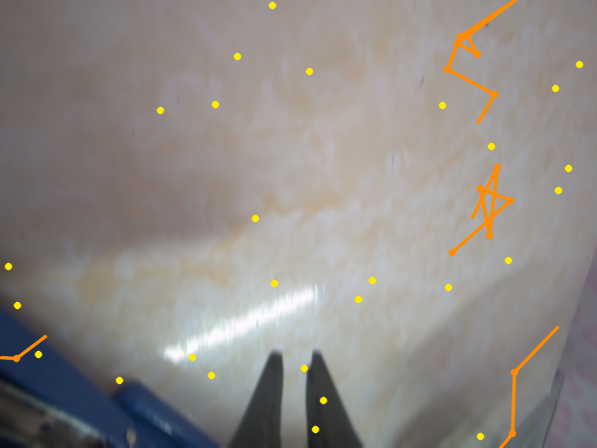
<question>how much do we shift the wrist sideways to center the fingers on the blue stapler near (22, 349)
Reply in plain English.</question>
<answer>With respect to the gripper tips, the lateral displacement of the blue stapler near (22, 349) is 0.09m to the left.</answer>
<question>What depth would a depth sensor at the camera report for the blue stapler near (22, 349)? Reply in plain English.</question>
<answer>The camera sees the blue stapler near (22, 349) at a depth of 0.08m.</answer>
